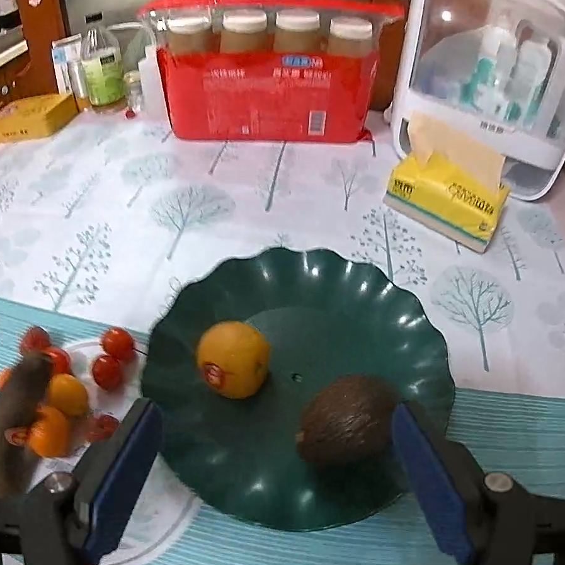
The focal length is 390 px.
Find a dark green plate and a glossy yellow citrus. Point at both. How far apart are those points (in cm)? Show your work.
Dark green plate: at (329, 315), depth: about 33.5 cm
Glossy yellow citrus: at (231, 355), depth: about 25.8 cm
Gap across the image: about 8.1 cm
Depth gap = 33.5 - 25.8 = 7.7 cm
Straight-line distance = sqrt(gap across the image^2 + depth gap^2) = sqrt(8.1^2 + 7.7^2) = 11.2 cm
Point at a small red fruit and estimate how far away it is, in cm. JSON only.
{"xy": [105, 369], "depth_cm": 28.2}
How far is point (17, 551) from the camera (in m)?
0.054
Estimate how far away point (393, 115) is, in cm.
46.5
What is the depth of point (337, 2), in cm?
36.2
